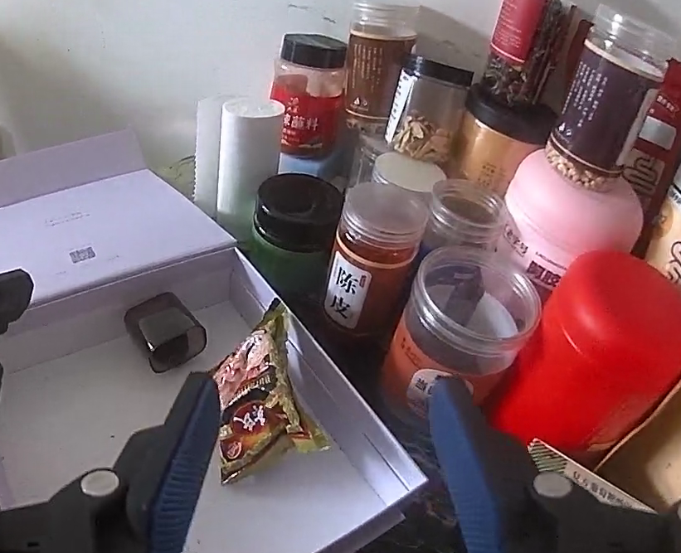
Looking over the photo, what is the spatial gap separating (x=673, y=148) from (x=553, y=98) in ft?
0.388

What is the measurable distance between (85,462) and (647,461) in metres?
0.378

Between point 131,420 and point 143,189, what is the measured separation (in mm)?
259

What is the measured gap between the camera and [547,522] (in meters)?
0.070

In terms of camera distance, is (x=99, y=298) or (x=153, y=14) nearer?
(x=99, y=298)

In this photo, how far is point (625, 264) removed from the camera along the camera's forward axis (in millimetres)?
294

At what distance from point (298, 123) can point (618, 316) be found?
1.072 ft

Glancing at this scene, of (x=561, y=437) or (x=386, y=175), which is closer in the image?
(x=561, y=437)

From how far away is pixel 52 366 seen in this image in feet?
1.087

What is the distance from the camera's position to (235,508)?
291mm

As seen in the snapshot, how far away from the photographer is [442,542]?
0.301 m

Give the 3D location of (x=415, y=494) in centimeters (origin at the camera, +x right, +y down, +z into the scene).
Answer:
(4.3, 12.5, 26.9)

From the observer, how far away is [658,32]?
0.260m

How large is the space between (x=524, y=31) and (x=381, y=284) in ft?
0.762

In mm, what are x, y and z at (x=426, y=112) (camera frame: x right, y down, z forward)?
(73, -136, 404)

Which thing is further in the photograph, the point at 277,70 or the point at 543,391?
the point at 277,70

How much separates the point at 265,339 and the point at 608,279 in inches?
8.57

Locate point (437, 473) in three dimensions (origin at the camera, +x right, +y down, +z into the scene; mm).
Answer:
(70, 142, 342)

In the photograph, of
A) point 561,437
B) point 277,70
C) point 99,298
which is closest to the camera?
point 561,437

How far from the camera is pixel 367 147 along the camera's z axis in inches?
17.85

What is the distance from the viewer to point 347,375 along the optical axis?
1.293ft

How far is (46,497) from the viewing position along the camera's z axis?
0.262m

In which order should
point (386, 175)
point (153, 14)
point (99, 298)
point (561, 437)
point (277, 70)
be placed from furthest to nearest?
point (153, 14)
point (277, 70)
point (386, 175)
point (99, 298)
point (561, 437)
